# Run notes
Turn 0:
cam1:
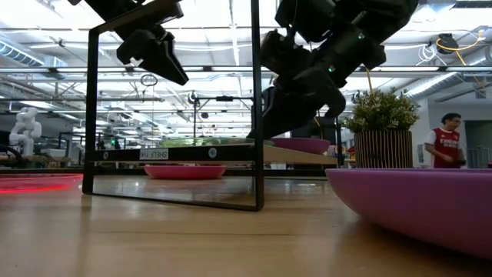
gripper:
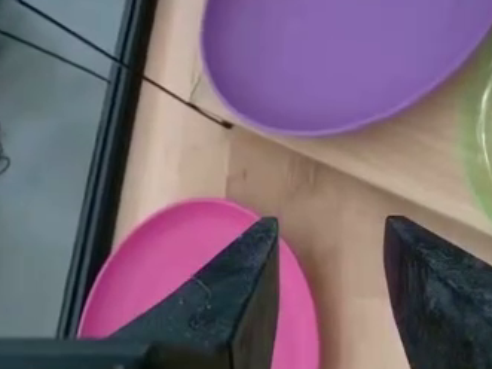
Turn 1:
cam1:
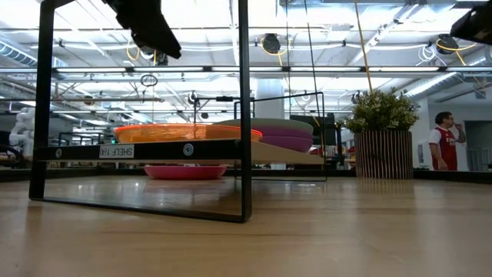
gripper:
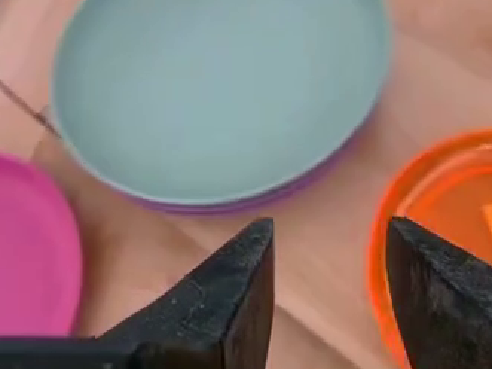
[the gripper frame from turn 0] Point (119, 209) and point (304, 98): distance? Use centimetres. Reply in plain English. I get 21.5 cm.
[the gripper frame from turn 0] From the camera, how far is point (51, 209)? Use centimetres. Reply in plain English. About 197.9 cm.
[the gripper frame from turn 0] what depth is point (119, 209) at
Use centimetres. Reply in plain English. The camera is 42.3 cm from point (119, 209).
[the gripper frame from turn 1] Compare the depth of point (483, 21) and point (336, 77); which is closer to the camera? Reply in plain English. Should be point (336, 77).
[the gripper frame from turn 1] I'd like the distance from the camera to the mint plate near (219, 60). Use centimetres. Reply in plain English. 30.2 cm from the camera.
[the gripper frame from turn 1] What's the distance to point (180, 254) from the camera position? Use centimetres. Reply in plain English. 32.1 cm, roughly.
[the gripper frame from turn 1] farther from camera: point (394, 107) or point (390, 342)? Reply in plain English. Point (394, 107) is farther.
